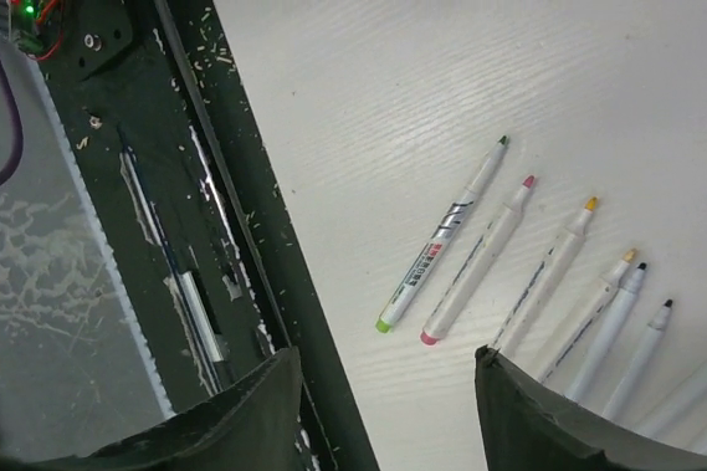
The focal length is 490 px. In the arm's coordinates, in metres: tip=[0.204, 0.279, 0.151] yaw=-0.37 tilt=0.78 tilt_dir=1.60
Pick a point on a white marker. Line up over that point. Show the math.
White marker: pixel (488, 247)
Spot straight below the gripper: (476, 288)
Gap right in the image ~ 0.007 m
Gap up in the image ~ 0.023 m
Image right, in the arm's axes = (cos(yaw), sin(yaw)) = (cos(-0.37), sin(-0.37)) = (0.932, -0.362)
Image up, in the arm's axes = (-sin(yaw), cos(yaw)) = (0.362, 0.932)
Move = gap right * image right + gap up * image up = 0.007 * (0.932, -0.362) + 0.023 * (0.362, 0.932) = (0.015, 0.019) m
Target = tip + move = (0.204, 0.279) + (0.015, 0.019) = (0.219, 0.298) m
Distance to move = sqrt(0.015**2 + 0.019**2) = 0.024 m
Lined up to begin with (within 0.02 m)? 0.024 >= 0.02, so no
